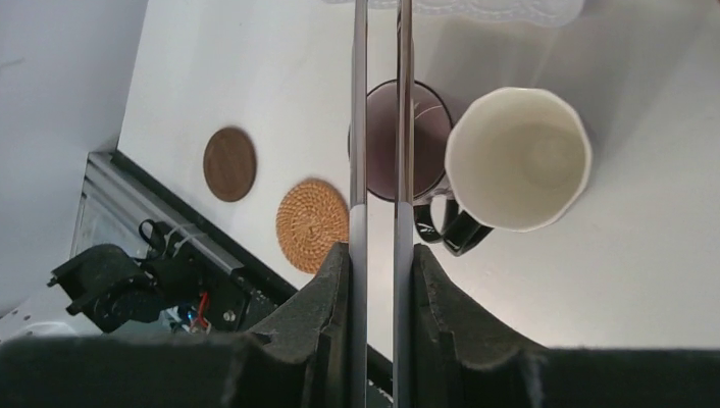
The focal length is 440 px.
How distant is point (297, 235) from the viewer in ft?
1.60

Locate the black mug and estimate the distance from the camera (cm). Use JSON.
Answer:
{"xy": [519, 159], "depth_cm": 33.7}

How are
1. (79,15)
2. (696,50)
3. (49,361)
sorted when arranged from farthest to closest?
(79,15)
(696,50)
(49,361)

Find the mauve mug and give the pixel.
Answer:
[380,144]

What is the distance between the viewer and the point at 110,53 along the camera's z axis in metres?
0.69

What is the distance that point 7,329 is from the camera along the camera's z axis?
17.09 inches

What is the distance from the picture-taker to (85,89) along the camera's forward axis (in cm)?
68.6

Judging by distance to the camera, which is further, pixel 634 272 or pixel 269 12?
pixel 269 12

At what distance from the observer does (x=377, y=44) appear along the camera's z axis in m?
0.42

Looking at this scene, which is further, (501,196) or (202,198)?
(202,198)

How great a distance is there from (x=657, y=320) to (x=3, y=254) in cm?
86.7

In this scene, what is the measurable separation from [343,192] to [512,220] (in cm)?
22.5

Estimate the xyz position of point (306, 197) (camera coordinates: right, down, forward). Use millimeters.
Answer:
(-57, -7, 478)

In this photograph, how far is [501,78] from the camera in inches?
14.00

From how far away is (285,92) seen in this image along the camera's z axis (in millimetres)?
492

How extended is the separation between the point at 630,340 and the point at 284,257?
1.143 ft

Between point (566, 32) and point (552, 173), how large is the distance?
0.358ft

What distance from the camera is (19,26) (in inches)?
23.36

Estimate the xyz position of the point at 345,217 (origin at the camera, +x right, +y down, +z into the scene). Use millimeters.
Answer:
(-14, 14, 449)
